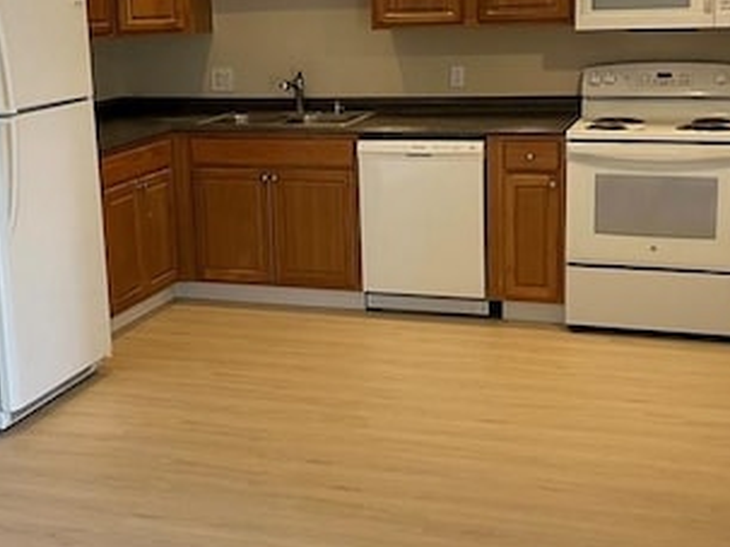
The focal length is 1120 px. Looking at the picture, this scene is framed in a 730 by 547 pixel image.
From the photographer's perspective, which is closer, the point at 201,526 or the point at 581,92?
the point at 201,526

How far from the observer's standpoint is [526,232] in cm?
513

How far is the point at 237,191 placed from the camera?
5.52 meters

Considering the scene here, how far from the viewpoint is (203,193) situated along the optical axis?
5.57 metres

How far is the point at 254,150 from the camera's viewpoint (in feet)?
17.9

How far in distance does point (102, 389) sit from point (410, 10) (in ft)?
7.60

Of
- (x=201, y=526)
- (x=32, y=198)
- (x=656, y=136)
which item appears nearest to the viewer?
(x=201, y=526)

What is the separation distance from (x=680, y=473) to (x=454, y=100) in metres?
2.59

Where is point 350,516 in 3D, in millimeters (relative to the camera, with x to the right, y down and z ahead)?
(-47, 718, 3402)

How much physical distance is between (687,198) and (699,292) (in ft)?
1.35

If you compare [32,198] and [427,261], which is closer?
[32,198]

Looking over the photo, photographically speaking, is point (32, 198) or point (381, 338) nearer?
point (32, 198)

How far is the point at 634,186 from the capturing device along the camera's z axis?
16.0 ft

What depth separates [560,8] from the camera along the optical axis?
5.17 meters

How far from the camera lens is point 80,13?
4221mm

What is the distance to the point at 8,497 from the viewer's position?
3559 mm

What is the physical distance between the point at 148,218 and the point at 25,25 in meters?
1.64

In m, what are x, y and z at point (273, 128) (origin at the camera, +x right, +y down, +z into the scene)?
(-0.44, -0.70, 5.41)

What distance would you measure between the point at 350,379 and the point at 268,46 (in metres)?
2.17

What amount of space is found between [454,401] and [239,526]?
1230 millimetres

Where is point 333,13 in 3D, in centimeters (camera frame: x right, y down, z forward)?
(-16, -136, 579)

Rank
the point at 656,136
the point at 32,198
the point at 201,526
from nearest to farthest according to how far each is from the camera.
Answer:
the point at 201,526 < the point at 32,198 < the point at 656,136

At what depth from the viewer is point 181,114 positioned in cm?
611
